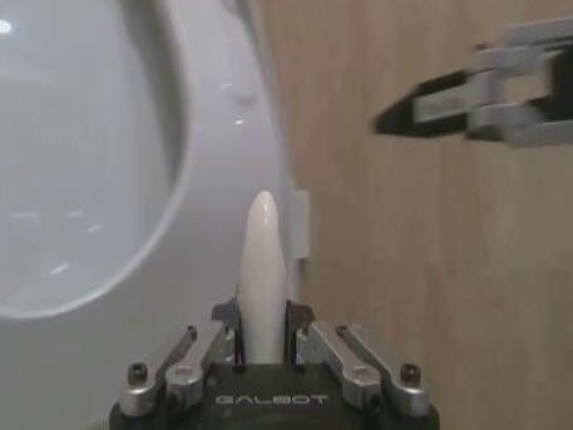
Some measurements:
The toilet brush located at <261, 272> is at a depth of 187 mm.
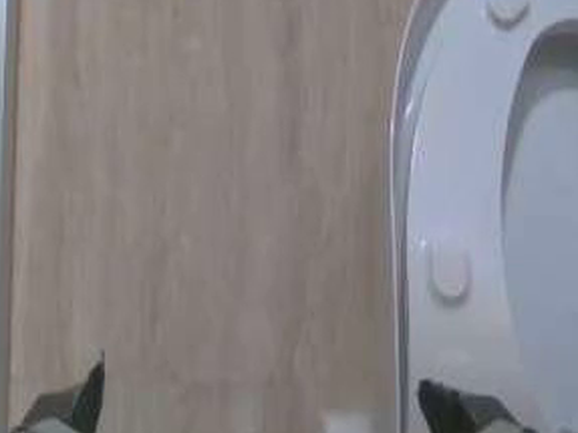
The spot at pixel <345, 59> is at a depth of 811 mm.
